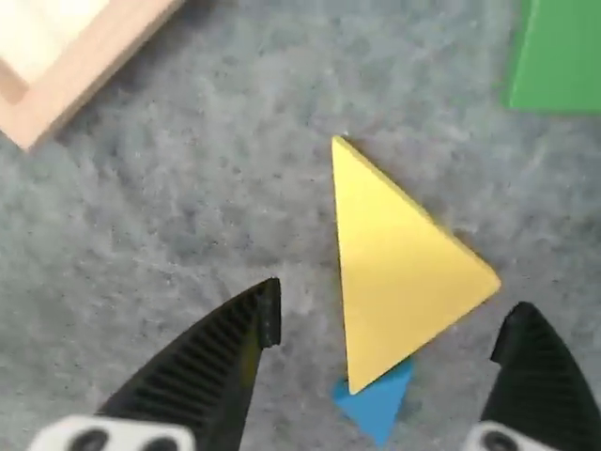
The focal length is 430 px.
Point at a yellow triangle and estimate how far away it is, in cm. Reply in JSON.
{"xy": [394, 272], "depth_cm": 14.1}
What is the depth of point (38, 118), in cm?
12.8
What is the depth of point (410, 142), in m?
0.13
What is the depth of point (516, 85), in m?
0.11
